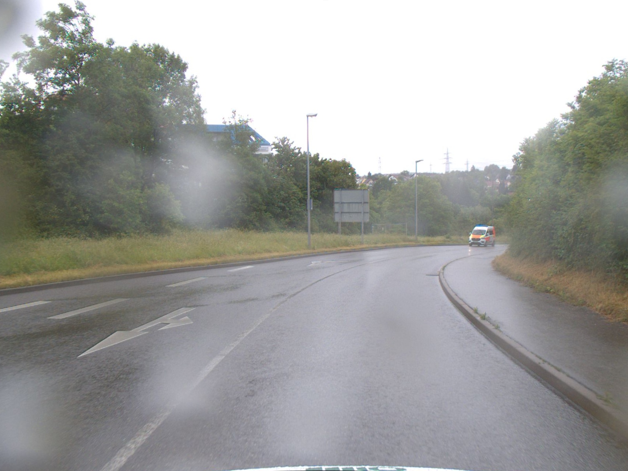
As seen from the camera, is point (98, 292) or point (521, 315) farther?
point (98, 292)

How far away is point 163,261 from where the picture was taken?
22.2 m

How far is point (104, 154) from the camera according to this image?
31500mm

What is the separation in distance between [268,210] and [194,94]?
15072 millimetres

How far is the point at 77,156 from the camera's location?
29567 mm

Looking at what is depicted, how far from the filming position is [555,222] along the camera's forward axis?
17552 millimetres

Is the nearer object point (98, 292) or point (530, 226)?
point (98, 292)

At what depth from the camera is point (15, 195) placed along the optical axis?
91.5ft

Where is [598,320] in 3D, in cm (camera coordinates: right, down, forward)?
(468, 133, 1036)

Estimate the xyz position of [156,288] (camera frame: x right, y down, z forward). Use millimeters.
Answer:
(-3900, 1243, 15767)

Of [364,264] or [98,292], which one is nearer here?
[98,292]

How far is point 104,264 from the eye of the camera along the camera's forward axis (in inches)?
753

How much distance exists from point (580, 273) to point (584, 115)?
6010mm

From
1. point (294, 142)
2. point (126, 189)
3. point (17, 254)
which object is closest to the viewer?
point (17, 254)

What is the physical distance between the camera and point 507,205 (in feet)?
96.3

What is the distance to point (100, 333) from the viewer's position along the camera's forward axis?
9.35 metres

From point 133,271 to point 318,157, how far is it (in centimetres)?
6005

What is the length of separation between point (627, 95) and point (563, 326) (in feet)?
24.1

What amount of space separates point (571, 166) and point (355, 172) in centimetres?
5842

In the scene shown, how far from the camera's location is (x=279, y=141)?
2899 inches

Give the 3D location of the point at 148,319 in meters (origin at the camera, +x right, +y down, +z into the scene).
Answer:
(-2.81, 1.36, 10.87)

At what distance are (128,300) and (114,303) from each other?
464 mm

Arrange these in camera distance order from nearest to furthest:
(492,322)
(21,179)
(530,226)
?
(492,322) → (530,226) → (21,179)
